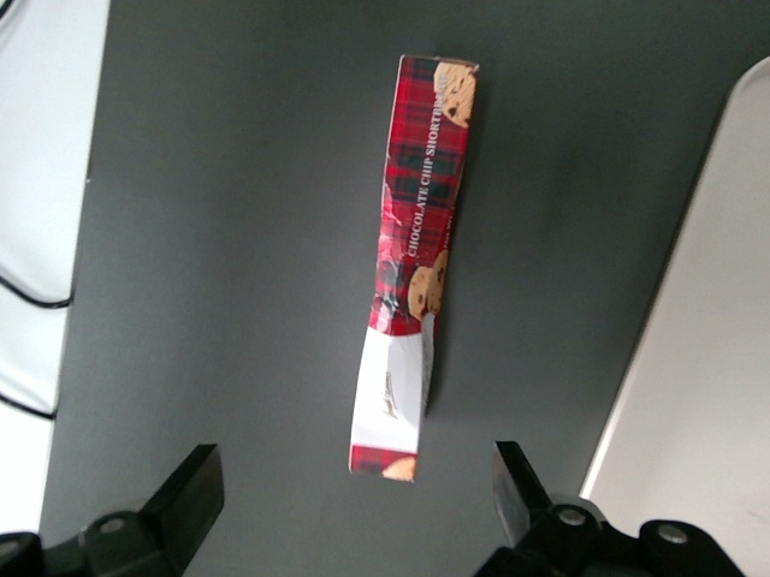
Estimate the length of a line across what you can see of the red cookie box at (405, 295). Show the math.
Actual size: about 22.8 cm
Edge pixels: (379, 474), (440, 57)
Apparent size = sqrt((440 - 379)^2 + (474 - 57)^2) = 421 px
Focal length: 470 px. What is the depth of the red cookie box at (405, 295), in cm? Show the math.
Distance from the camera = focal length * actual size / apparent size = 470 * 22.8 / 421 = 25.5 cm
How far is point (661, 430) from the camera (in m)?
0.352
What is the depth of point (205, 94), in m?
0.326
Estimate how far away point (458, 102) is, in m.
0.236
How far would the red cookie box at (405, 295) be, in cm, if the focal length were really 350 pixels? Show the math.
Distance from the camera = focal length * actual size / apparent size = 350 * 22.8 / 421 = 19.0 cm
